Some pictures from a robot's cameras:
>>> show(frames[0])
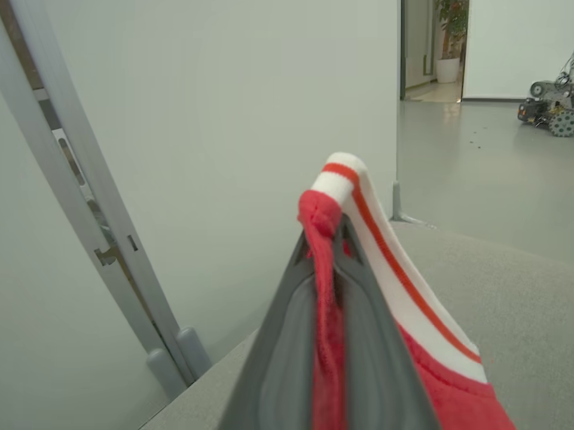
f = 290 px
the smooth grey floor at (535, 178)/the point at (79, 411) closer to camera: the point at (79, 411)
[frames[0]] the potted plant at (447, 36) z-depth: 4073mm
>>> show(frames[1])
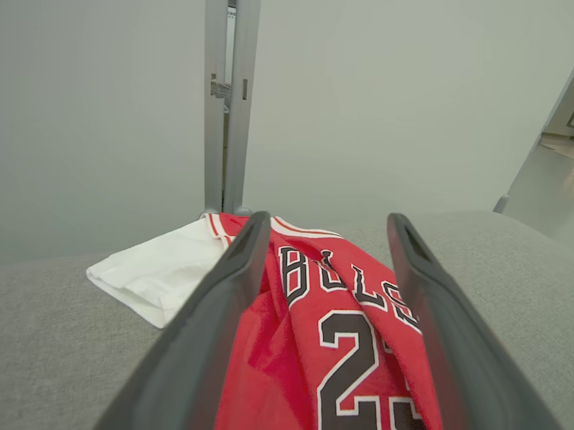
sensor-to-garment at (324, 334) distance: 190mm
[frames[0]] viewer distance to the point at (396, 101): 1043mm
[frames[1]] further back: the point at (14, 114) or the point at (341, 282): the point at (14, 114)
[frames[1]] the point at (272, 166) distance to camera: 621mm
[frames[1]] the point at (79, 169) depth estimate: 505mm
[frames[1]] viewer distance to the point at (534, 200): 1738mm
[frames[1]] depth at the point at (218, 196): 621mm
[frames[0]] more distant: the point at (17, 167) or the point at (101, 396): the point at (101, 396)
